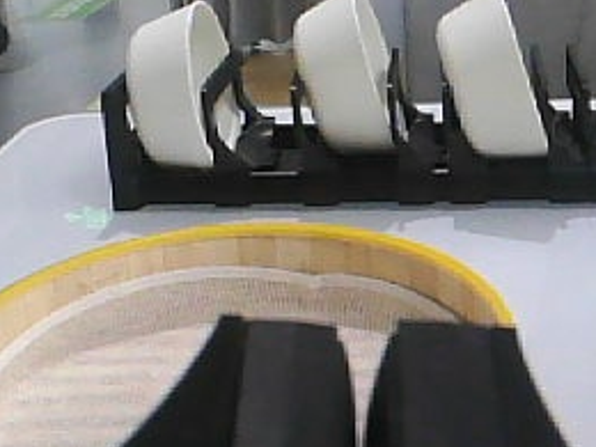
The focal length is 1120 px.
The camera is separated from the surface at (x=154, y=35) by 72.2 cm.
The distance from the camera to the surface at (x=292, y=393) is 10.2 cm.
For the surface at (x=308, y=152) versus the surface at (x=85, y=129), closer to the camera is the surface at (x=308, y=152).
